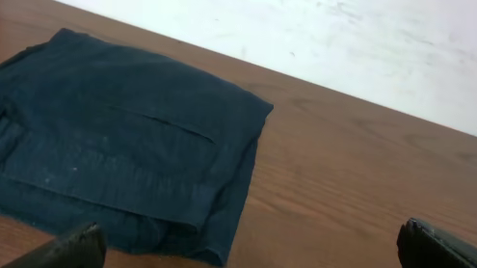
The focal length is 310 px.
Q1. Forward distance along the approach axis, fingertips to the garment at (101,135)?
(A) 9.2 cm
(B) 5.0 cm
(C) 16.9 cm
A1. C

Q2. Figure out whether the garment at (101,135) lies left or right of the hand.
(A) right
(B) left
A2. B

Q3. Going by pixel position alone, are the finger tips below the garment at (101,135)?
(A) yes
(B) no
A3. A

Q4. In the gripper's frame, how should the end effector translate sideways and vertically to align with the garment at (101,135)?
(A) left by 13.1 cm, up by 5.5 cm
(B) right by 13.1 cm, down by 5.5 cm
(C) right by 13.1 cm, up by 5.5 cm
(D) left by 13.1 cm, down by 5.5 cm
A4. D

